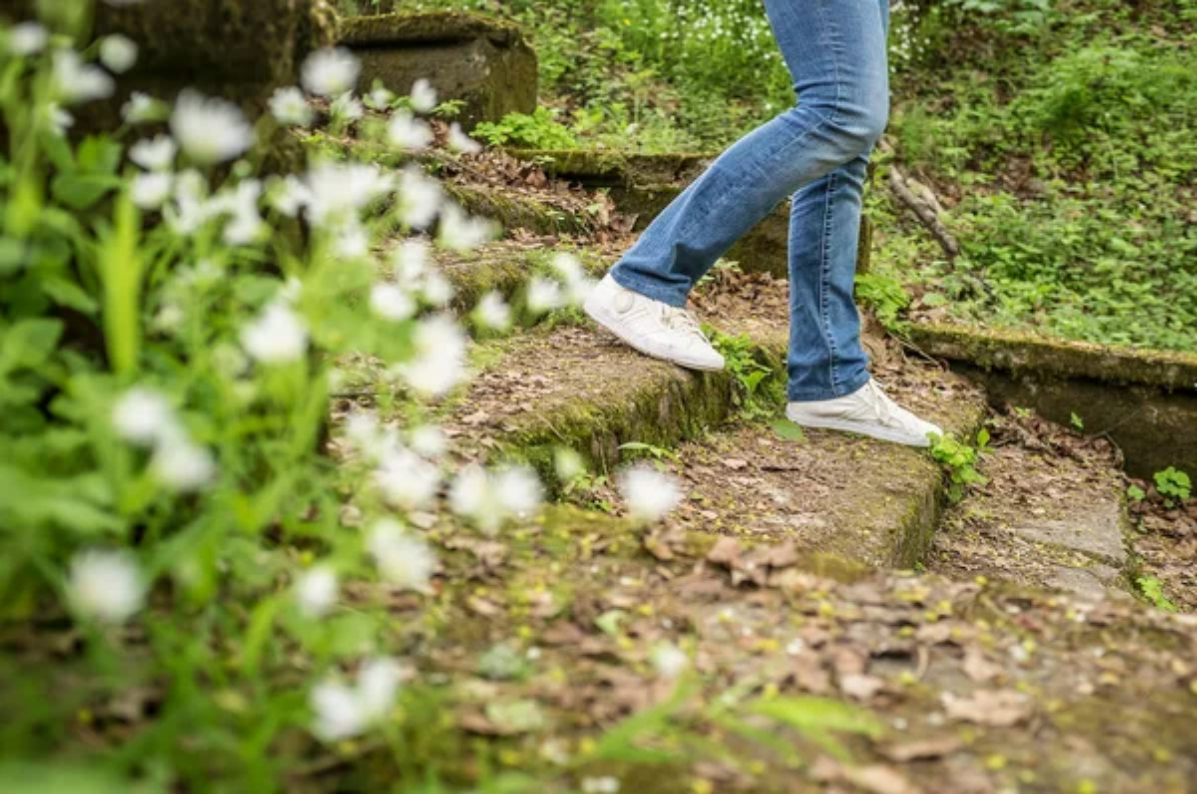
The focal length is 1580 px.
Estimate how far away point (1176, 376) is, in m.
3.179
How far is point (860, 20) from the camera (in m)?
2.318
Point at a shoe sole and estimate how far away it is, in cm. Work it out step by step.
Pixel: (860, 431)
Endpoints: (787, 415), (930, 443)
Apparent size = √((930 - 787)² + (443 - 415)²) = 146 px
Real size ≈ 24.8 cm
Depth = focal length · real size / apparent size = 1580 · 24.8 / 146 = 268.4 cm
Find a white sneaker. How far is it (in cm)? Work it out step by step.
Pixel: (864, 417)
Endpoints: (789, 405), (942, 431)
Apparent size = √((942 - 789)² + (431 - 405)²) = 155 px
Real size ≈ 26.2 cm
Depth = focal length · real size / apparent size = 1580 · 26.2 / 155 = 267.1 cm
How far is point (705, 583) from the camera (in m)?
1.768
